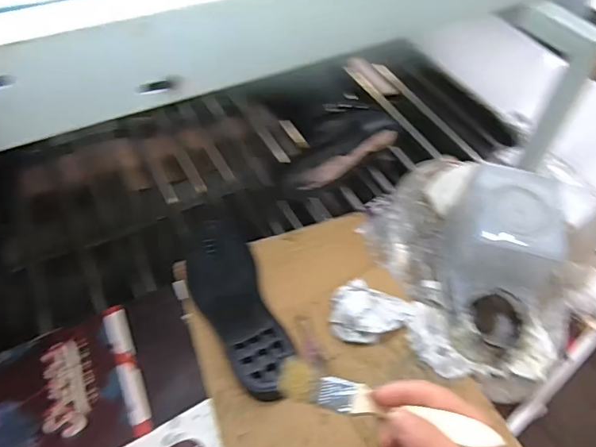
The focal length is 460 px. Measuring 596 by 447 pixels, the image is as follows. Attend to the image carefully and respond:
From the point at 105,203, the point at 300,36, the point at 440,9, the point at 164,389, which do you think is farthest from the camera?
the point at 105,203

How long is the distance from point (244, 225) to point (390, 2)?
23.42 inches

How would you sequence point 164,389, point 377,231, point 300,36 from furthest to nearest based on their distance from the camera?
point 300,36, point 377,231, point 164,389

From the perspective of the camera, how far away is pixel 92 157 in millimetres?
1104

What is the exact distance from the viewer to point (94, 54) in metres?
0.355

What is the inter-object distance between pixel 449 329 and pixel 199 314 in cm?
28.7

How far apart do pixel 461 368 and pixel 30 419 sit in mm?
457

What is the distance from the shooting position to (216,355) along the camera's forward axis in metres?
0.515

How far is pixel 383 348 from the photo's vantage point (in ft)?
1.682

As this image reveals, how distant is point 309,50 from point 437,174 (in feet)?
1.313

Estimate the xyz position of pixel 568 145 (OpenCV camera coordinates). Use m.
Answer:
(0.633, -0.182, 1.023)

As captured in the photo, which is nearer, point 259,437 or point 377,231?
point 259,437

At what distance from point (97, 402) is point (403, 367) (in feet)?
1.070

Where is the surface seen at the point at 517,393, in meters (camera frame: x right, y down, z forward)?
(0.237, 0.183, 0.482)

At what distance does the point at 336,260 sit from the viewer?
60.2cm

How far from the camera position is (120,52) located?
36.5 cm

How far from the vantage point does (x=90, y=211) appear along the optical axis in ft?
3.987

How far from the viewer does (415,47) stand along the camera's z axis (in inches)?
33.36

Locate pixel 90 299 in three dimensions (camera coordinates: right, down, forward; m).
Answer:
(-0.269, 0.099, 0.636)

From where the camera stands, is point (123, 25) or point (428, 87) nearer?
point (123, 25)

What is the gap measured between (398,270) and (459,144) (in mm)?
357

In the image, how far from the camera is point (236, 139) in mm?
1117
